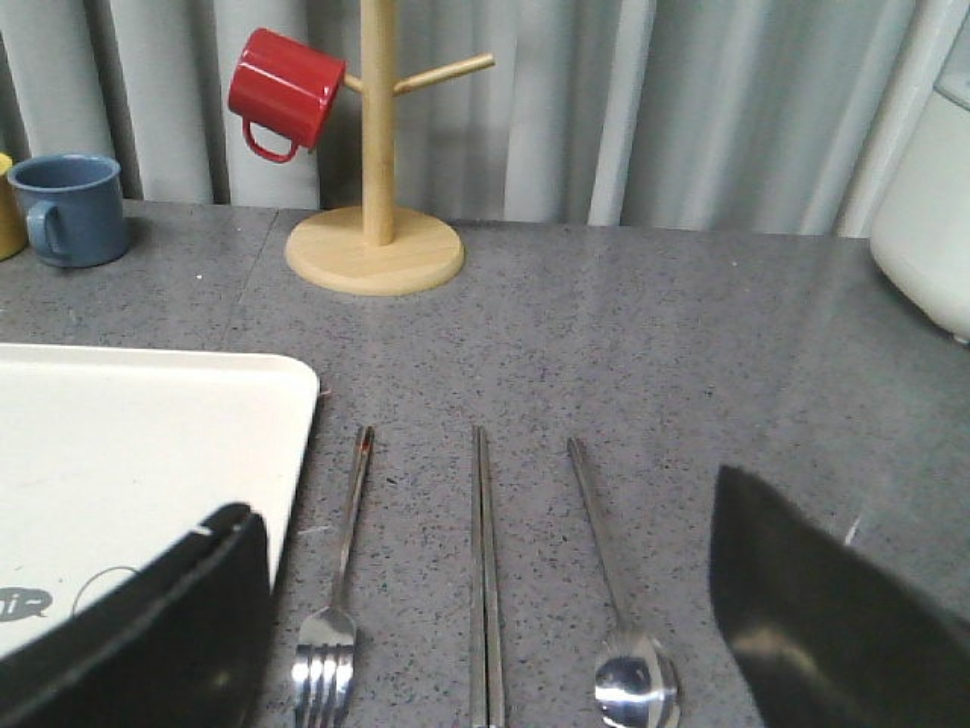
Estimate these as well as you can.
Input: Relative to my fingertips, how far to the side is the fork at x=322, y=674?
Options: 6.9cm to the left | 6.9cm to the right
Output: 6.9cm to the left
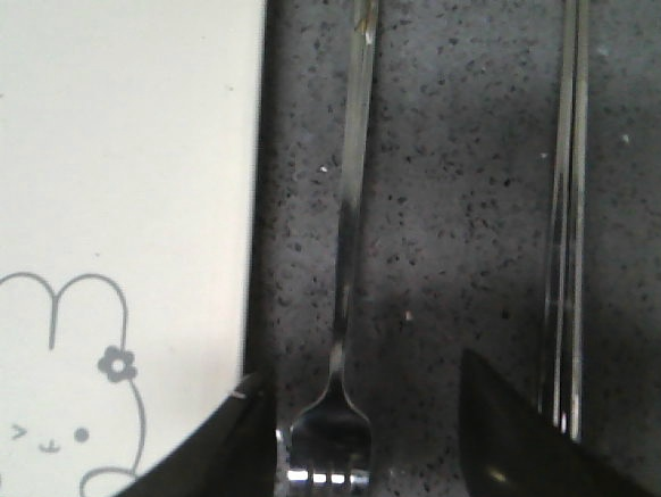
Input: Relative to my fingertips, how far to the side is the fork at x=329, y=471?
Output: 1.2cm to the left.
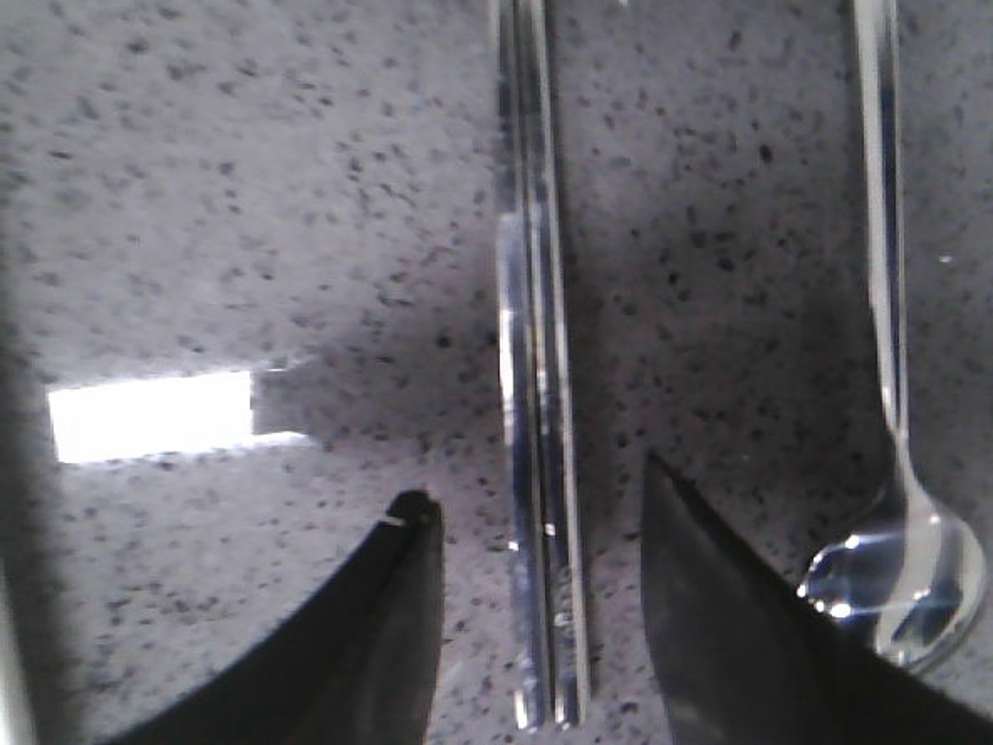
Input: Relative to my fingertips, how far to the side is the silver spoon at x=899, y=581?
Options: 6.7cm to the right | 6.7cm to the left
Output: 6.7cm to the right
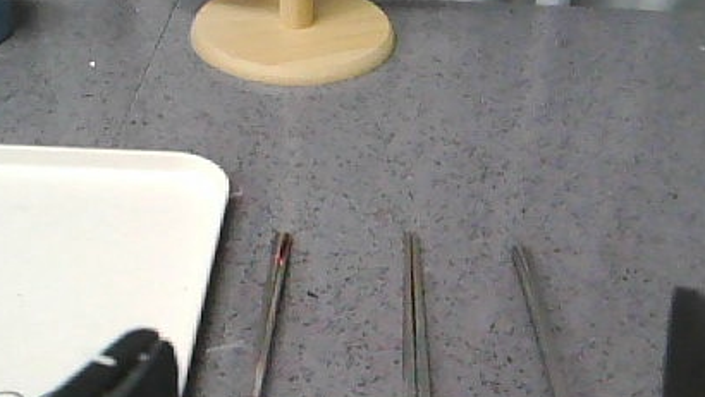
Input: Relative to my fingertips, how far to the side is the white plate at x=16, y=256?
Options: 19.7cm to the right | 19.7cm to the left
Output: 19.7cm to the left
